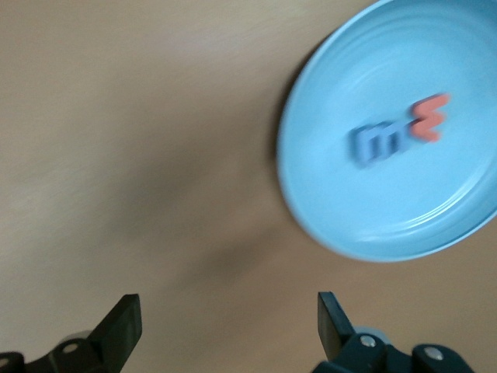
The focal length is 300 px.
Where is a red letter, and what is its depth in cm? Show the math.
Pixel: (429, 119)
Edge pixels: (422, 138), (432, 96)
Size in the image = sqrt((432 - 422)^2 + (138 - 96)^2) = 43 px
Real size ≈ 3.0 cm
Distance from the camera = focal length * real size / size in the image = 300 * 3.0 / 43 = 20.9 cm
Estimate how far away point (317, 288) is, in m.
0.28
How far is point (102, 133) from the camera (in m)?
0.22
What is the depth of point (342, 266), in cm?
27.8
